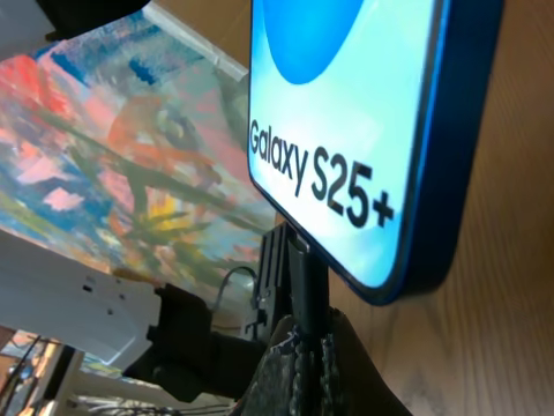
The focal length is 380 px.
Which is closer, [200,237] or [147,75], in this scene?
[147,75]

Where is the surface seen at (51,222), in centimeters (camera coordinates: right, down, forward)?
(-76.9, 4.9, 133.3)

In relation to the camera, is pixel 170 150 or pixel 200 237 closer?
pixel 170 150

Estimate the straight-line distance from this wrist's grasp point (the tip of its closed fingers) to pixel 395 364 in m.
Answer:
0.260

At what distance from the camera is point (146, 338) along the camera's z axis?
33.9 centimetres

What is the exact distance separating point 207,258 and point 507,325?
49.30 inches

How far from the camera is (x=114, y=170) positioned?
1080 millimetres

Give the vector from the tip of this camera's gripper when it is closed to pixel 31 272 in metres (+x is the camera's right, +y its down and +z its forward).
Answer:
(-0.194, 0.015, 0.205)

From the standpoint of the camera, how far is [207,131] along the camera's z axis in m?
0.923

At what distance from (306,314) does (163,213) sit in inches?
47.17

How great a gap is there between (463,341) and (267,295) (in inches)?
9.95

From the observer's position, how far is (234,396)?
0.394 m

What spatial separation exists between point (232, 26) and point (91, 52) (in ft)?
1.014

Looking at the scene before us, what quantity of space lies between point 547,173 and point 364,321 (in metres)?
0.206

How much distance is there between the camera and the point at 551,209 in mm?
261

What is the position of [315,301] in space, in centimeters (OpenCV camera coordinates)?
(0.9, 2.1, 8.4)

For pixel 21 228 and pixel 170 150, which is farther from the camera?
pixel 21 228

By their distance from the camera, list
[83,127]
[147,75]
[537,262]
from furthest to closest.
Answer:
1. [83,127]
2. [147,75]
3. [537,262]

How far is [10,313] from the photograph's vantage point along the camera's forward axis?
290mm

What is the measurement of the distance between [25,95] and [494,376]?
104.1cm

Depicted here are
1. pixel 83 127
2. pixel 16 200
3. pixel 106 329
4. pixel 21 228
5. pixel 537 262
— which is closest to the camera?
pixel 537 262

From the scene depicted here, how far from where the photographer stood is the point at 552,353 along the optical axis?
0.733 ft

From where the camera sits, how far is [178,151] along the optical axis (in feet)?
3.251

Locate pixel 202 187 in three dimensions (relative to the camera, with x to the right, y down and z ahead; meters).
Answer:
(-0.212, -0.058, 1.099)

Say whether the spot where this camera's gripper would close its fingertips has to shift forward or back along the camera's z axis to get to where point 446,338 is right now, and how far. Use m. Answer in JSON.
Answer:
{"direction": "forward", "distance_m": 0.192}

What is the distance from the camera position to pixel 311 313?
0.274 feet

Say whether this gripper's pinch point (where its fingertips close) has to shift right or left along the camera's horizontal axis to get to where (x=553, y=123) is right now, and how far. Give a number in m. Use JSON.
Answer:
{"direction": "right", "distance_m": 0.220}
